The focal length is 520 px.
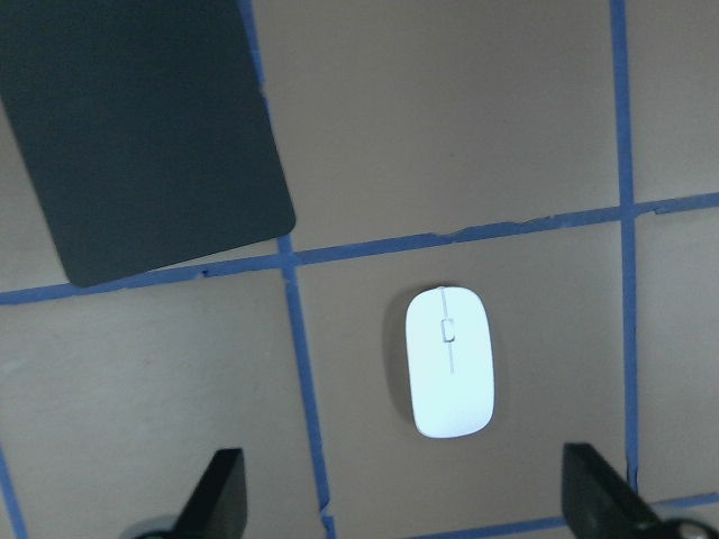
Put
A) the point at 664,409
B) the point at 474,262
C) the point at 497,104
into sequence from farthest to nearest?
the point at 664,409 > the point at 474,262 > the point at 497,104

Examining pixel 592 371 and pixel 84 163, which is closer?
pixel 84 163

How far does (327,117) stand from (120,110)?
0.13 m

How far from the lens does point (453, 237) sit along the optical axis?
361 millimetres

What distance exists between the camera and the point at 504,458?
1.307 feet

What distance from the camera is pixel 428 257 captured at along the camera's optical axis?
0.36m

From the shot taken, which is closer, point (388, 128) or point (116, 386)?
point (388, 128)

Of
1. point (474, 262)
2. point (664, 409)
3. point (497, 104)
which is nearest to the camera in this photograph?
point (497, 104)

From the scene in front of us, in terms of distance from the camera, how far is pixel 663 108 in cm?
34.6

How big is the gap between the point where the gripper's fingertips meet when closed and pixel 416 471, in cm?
25.9

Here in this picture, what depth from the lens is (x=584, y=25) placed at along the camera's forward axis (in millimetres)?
334

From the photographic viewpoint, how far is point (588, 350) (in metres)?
0.38

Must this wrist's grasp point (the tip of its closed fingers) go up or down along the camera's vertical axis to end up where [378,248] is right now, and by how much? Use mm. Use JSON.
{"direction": "up", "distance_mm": 72}

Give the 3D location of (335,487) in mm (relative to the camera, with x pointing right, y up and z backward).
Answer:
(-20, -168, -401)

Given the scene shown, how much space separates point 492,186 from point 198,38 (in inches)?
8.38

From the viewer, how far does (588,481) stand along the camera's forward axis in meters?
0.13

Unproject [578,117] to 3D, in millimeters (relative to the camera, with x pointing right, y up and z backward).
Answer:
(143, 101, -346)

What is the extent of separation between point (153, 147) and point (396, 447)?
274 millimetres

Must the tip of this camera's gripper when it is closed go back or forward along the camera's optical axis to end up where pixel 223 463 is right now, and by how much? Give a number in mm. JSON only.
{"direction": "back", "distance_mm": 25}

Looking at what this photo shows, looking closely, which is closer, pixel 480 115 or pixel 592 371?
pixel 480 115

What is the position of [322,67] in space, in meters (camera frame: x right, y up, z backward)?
(-0.025, 0.129, -0.335)

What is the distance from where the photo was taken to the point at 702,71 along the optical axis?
1.119ft

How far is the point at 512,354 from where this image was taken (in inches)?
14.96

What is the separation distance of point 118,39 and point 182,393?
24.2 cm

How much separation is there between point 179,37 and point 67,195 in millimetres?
128

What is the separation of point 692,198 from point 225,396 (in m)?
0.36

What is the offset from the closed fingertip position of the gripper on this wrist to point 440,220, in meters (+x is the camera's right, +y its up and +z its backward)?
(0.042, 0.091, -0.198)
